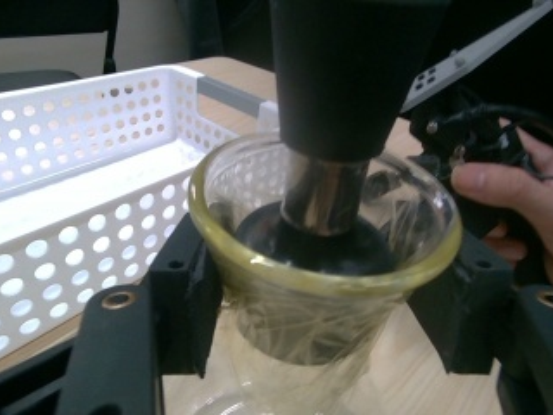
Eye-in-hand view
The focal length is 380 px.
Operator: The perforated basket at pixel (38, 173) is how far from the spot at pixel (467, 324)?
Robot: ~33 cm
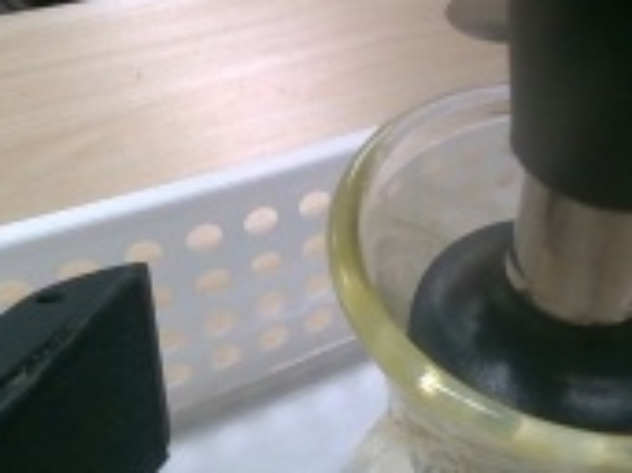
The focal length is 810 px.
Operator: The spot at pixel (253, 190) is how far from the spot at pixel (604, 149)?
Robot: ~14 cm
